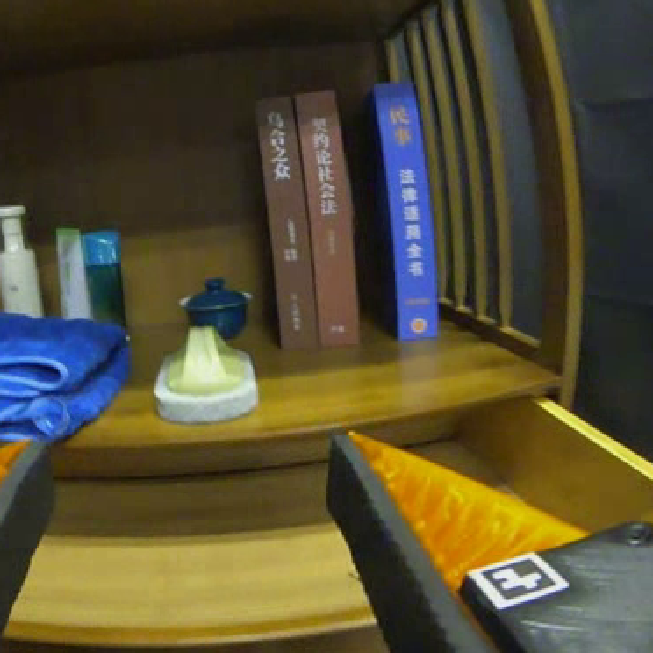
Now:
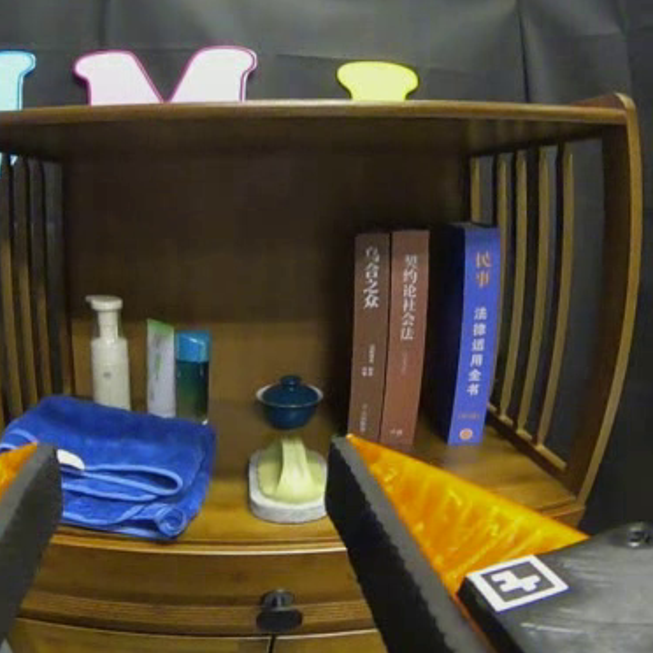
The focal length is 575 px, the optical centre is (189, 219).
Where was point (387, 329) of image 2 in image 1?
[305, 203]
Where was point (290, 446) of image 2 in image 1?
[197, 334]
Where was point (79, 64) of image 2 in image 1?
hidden
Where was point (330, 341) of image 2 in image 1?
[259, 240]
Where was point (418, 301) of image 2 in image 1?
[335, 168]
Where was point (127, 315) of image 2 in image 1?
[33, 224]
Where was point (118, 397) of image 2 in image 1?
[26, 309]
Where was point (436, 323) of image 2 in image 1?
[360, 197]
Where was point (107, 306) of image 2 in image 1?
[8, 213]
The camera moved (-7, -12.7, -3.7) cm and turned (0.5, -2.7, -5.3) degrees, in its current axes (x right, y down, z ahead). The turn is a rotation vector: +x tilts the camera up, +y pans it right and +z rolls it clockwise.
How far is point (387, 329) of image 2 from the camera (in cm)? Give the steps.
In image 1: (305, 203)
Lens distortion: too large to triangulate
Estimated depth ≈ 54.2 cm
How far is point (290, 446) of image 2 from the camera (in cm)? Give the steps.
In image 1: (197, 334)
Lens distortion: too large to triangulate
Estimated depth ≈ 47.0 cm
